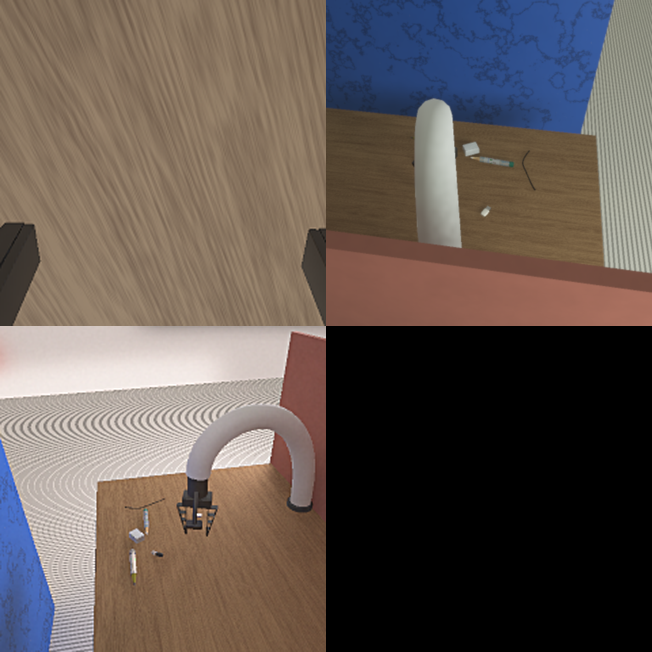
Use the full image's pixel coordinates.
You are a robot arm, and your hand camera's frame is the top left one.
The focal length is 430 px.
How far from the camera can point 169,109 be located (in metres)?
0.110

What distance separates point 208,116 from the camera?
0.110 metres

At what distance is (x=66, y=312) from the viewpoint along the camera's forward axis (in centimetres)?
14.1

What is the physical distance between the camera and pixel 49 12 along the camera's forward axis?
0.100 meters

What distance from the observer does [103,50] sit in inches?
4.08

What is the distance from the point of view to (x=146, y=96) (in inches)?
4.26

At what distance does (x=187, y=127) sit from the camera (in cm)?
11.2
